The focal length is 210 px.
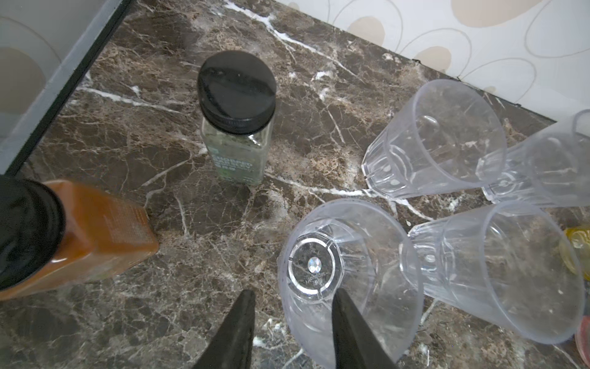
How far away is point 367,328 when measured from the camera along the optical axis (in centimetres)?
7.0

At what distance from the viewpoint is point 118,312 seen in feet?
0.53

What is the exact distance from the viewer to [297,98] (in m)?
0.24

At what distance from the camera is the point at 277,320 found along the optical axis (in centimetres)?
18.0

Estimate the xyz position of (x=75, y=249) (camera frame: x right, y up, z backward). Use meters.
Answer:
(-0.102, -0.028, -0.097)

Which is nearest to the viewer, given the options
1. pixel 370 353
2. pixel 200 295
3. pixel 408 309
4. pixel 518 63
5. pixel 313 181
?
pixel 370 353

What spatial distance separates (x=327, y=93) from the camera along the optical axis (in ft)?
0.83

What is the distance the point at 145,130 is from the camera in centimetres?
20.0

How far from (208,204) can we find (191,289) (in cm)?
6.9

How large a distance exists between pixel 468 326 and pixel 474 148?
0.17 m

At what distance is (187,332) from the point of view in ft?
0.55

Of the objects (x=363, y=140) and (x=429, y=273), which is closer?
(x=429, y=273)

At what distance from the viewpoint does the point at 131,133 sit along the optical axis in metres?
0.20

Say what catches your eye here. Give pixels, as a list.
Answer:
- clear ribbed glass (348, 277)

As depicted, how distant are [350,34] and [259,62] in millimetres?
234

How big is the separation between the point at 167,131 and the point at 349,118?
0.20 meters

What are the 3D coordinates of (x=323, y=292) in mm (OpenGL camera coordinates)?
(29, -94, -192)

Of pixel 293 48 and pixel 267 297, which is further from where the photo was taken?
pixel 293 48
